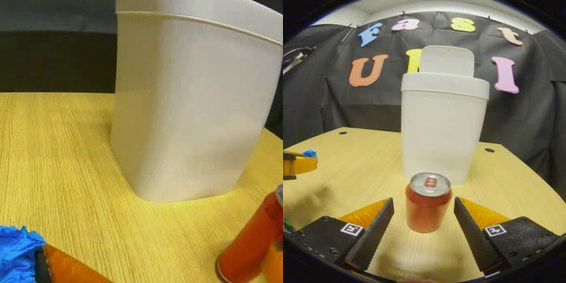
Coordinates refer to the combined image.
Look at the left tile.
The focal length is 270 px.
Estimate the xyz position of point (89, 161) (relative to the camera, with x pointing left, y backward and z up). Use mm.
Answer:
(73, -371, -31)

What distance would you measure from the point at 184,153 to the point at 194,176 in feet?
0.15

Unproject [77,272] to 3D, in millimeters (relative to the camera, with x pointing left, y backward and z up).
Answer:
(24, -108, -70)

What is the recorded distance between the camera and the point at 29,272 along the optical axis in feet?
0.38

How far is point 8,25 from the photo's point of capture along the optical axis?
0.51 metres

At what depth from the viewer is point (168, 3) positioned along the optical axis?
21.7cm

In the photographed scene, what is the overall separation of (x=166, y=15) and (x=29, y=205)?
0.853ft

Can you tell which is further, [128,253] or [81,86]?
[81,86]

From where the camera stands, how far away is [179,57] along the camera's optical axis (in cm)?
24.0

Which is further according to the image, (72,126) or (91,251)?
(72,126)

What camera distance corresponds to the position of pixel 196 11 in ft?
0.70

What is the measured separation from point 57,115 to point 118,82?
0.592 feet

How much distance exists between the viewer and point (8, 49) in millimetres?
536

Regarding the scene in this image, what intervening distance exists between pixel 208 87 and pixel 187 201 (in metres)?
0.16

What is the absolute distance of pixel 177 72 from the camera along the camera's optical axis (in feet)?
0.82

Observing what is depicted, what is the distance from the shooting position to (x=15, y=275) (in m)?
0.11

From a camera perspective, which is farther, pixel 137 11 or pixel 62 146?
pixel 62 146

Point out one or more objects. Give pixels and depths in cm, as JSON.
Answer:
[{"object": "crumpled blue paper", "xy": [10, 265], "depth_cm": 11.3}, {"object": "white garbage bin", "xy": [189, 95], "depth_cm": 25.9}]
